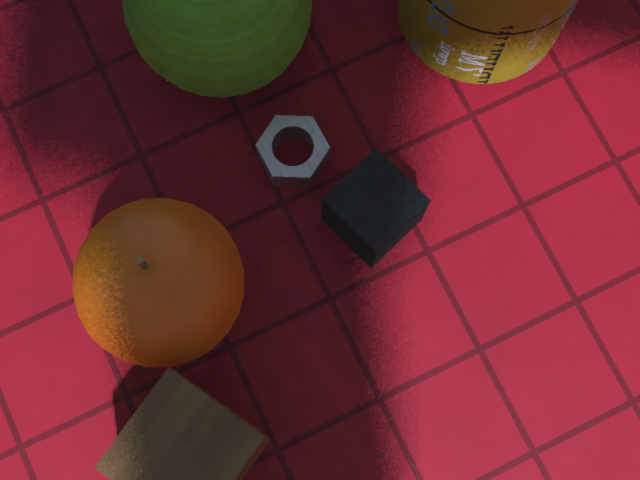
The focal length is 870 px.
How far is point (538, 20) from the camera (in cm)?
31.0
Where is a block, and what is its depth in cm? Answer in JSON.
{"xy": [373, 207], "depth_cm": 32.4}
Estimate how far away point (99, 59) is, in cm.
36.9
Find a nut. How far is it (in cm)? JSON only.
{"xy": [288, 131], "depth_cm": 35.3}
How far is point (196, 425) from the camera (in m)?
0.294
